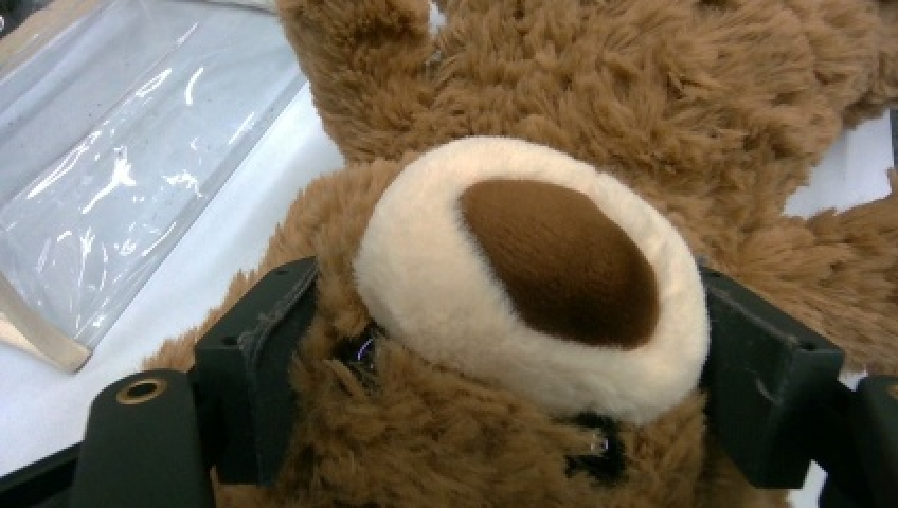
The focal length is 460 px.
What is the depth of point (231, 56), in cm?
28.7
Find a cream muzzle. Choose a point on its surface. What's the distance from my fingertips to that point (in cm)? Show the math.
Where the fingertips would meet: pixel (490, 280), depth ≈ 11.2 cm
Cream muzzle: pixel (428, 267), depth ≈ 7.7 cm
Forward = object depth − fingertip depth = 7.7 − 11.2 = -3.5 cm
Right of the fingertips ≈ -1.4 cm
Down from the fingertips ≈ -0.4 cm
Straight-line distance = √(forward² + right² + down²) = √((-3.5)² + (-1.4)² + (-0.4)²) = 3.8 cm
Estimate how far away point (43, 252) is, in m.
0.223
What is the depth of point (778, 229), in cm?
14.2
